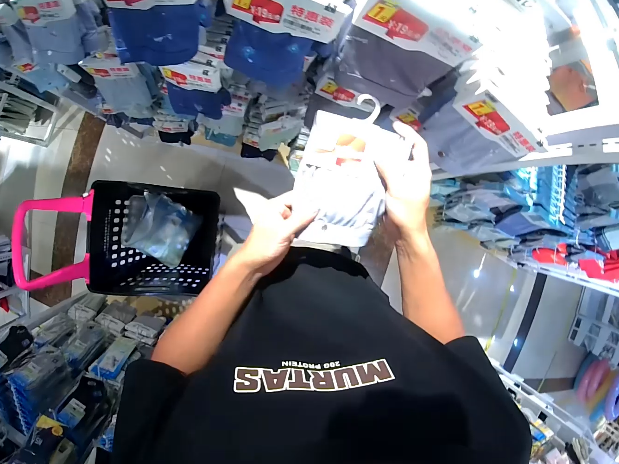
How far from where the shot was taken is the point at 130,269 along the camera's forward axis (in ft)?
3.599

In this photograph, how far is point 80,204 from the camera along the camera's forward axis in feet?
2.380

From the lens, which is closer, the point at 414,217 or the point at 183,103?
the point at 414,217

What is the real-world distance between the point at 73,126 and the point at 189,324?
2044 millimetres

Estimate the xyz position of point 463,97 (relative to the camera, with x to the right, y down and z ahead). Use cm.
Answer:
(18.8, -17.2, 28.3)

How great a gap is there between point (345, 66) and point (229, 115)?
20.00 inches

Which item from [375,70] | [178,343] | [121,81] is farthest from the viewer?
[121,81]

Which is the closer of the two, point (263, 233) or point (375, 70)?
point (375, 70)

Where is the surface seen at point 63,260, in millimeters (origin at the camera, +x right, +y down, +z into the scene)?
(-1688, 127, 1404)

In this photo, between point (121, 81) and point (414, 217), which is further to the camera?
point (121, 81)

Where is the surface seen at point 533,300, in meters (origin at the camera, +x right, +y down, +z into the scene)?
(2.376, 0.628, 2.236)

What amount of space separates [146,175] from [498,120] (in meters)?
1.716

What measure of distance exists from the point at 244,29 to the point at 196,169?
4.396 ft

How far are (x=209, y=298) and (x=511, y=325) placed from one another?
9.509 feet

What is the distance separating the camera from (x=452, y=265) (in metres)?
1.760

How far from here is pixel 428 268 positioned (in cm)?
35.4

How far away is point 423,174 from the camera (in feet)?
1.101

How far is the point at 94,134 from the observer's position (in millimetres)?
1389

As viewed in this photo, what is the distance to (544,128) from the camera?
26.0 centimetres

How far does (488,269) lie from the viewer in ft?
6.320

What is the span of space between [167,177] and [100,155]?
0.556 metres

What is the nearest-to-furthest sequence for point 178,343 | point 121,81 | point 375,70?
point 375,70, point 178,343, point 121,81

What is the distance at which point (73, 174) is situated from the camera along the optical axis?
139.0cm
